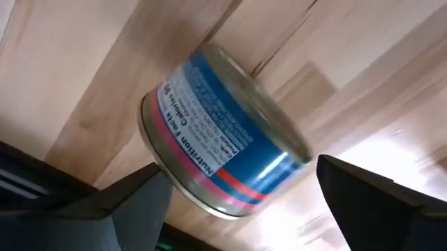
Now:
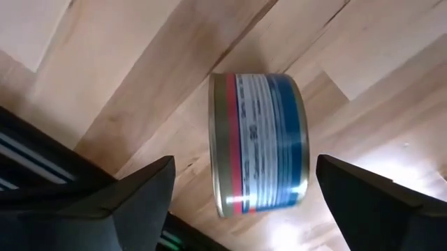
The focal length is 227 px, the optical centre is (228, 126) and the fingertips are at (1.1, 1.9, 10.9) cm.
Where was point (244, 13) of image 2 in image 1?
[217, 2]
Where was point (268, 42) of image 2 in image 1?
[246, 33]
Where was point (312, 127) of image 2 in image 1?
[300, 121]
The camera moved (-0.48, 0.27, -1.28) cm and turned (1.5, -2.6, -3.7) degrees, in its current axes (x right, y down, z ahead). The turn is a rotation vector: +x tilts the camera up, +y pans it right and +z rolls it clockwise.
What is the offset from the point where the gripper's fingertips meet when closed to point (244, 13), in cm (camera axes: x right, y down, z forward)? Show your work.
Same point in image 1: (217, 2)
Lens distortion: small
Corrected for the turn = (217, 2) rotated by (-1.5, 2.6, 3.7) degrees = (235, 10)
Shift in x = 235 - 244 = -9 px, too small to triangulate
Depth ≈ 14.4 cm
Right of the camera = (x - centre x) · depth / focal length = (244 - 228) · 14.4 / 227 = 1.0 cm
Down from the camera = (y - centre y) · depth / focal length = (13 - 126) · 14.4 / 227 = -7.2 cm
Offset = (right, down, depth) - fingertips = (1.0, -7.2, 14.4) - (1.1, 1.9, 10.9) = (-0.1, -9.1, 3.5) cm
If I closed now, would that point be between the fingertips? no
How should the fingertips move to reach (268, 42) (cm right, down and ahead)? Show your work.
Same point in image 1: (246, 33)
Lens distortion: small
Corrected for the turn = (246, 33) rotated by (-1.5, 2.6, 3.7) degrees = (262, 41)
Shift in x = 262 - 268 = -6 px, too small to triangulate
Depth ≈ 15.1 cm
Right of the camera = (x - centre x) · depth / focal length = (268 - 228) · 15.1 / 227 = 2.7 cm
Down from the camera = (y - centre y) · depth / focal length = (42 - 126) · 15.1 / 227 = -5.6 cm
Offset = (right, down, depth) - fingertips = (2.7, -5.6, 15.1) - (1.1, 1.9, 10.9) = (1.6, -7.5, 4.2) cm
If I closed now, would that point be between the fingertips? no
